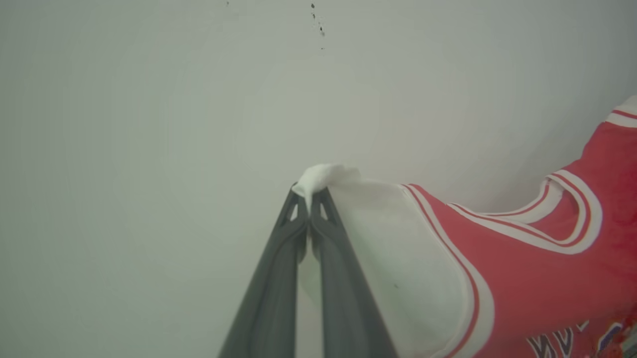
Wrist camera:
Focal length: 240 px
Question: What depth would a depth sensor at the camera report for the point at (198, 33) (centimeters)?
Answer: approx. 31.5 centimeters

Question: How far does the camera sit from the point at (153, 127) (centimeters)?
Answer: approx. 32.6 centimeters

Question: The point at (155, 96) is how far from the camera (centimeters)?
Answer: approx. 31.9 centimeters

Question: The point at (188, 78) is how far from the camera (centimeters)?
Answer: approx. 32.1 centimeters

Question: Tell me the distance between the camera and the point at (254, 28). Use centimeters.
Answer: approx. 32.2 centimeters

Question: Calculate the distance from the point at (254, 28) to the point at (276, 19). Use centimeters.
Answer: approx. 3.3 centimeters

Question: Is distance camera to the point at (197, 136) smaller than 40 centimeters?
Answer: yep

